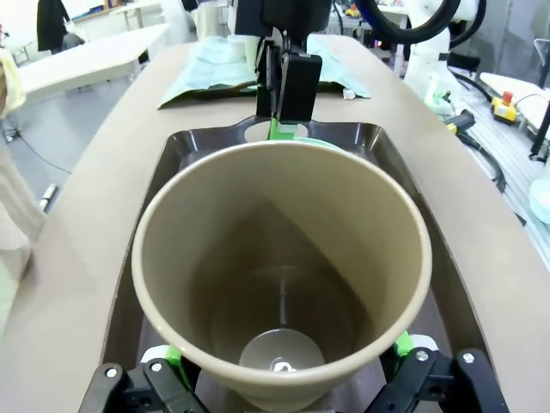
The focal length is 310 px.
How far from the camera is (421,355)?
90mm

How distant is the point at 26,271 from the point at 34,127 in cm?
326.2

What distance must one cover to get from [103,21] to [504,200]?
448.8 cm

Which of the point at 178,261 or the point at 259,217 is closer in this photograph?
the point at 178,261

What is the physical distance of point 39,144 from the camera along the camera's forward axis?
7.239 ft

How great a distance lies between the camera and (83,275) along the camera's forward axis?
26.7 cm

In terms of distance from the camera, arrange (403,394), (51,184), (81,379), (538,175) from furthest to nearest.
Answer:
(51,184)
(538,175)
(81,379)
(403,394)

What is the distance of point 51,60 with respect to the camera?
44.82 inches

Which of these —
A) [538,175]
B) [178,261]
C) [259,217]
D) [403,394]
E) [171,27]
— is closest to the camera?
[403,394]

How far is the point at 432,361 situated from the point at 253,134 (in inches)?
14.47

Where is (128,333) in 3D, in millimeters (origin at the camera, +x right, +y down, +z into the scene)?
(-115, 96, 215)

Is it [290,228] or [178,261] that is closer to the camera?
[178,261]

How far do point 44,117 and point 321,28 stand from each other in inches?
141.45

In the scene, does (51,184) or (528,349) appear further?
(51,184)

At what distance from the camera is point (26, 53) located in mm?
3868

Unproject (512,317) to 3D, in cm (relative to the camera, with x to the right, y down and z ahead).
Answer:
(22.6, 10.0, 22.3)

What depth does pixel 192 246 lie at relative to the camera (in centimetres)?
11.4

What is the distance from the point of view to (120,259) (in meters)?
0.282

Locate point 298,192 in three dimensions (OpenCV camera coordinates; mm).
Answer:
(10, -8, 123)

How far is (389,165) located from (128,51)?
107.6cm

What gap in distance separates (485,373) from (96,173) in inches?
17.88

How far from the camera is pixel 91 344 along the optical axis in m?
0.217

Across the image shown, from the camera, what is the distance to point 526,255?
270mm
